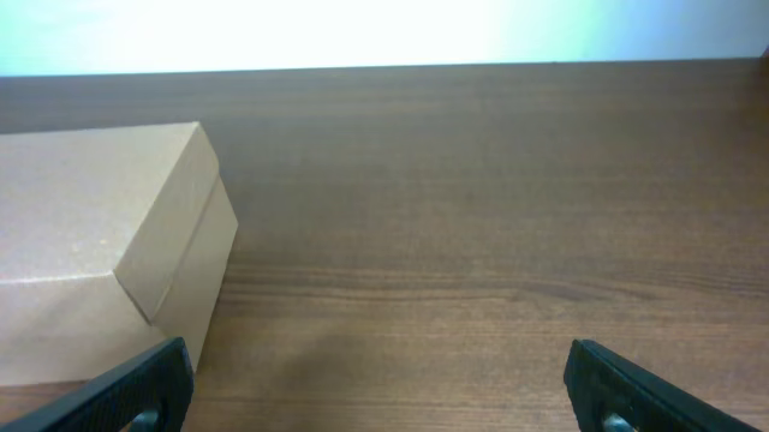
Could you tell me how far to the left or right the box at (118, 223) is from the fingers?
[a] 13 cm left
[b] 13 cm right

[a] 13 cm left

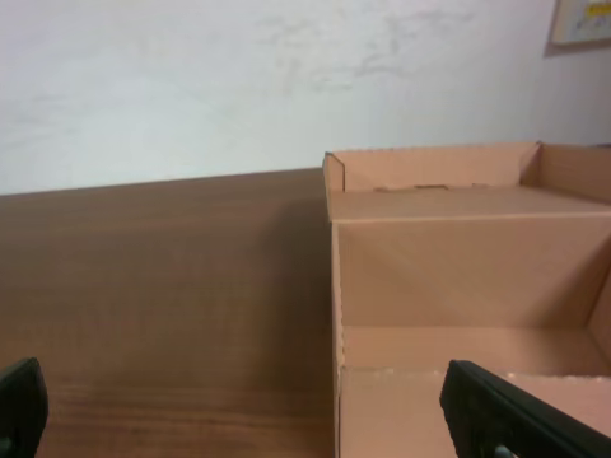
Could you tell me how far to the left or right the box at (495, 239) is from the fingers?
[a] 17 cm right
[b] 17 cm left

[a] 17 cm right

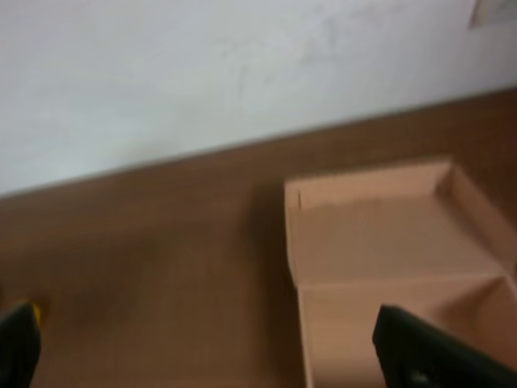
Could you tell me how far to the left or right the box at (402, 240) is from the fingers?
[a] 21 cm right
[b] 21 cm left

[a] 21 cm right

